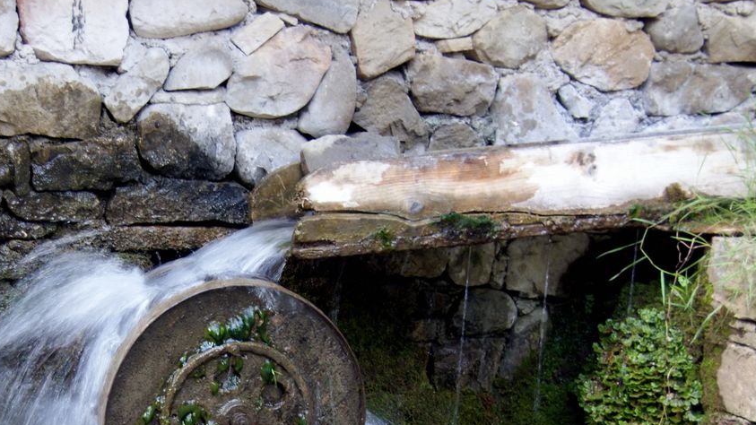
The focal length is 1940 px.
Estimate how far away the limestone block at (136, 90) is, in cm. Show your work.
Edge pixels: (165, 51), (110, 114)
Real size ≈ 21.3 cm
Size in the image = √((165 - 110)² + (114 - 51)²) = 84 px
Distance from the camera = focal length × real size / size in the image = 1940 × 21.3 / 84 = 491.9 cm
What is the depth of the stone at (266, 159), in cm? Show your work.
Edge pixels: (236, 142), (306, 142)
Real size ≈ 15.6 cm
Size in the image = 306 - 236 = 70 px
Distance from the camera = focal length × real size / size in the image = 1940 × 15.6 / 70 = 432.3 cm
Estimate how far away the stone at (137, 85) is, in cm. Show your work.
Edge pixels: (165, 51), (110, 114)
Real size ≈ 21.2 cm
Size in the image = √((165 - 110)² + (114 - 51)²) = 84 px
Distance from the camera = focal length × real size / size in the image = 1940 × 21.2 / 84 = 489.6 cm
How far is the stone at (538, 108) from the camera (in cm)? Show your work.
Edge pixels: (494, 126), (572, 127)
Real size ≈ 18.3 cm
Size in the image = √((572 - 494)² + (127 - 126)²) = 78 px
Distance from the camera = focal length × real size / size in the image = 1940 × 18.3 / 78 = 455.2 cm
